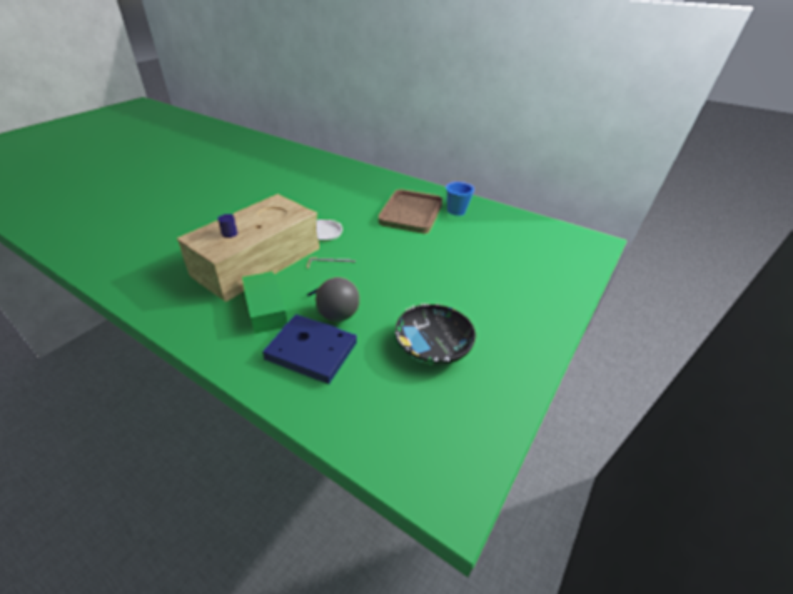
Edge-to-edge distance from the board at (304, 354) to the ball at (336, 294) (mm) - 8 mm
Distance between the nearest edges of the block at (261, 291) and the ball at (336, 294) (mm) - 38 mm
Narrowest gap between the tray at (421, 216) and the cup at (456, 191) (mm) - 11 mm
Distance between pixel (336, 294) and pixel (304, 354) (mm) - 83 mm
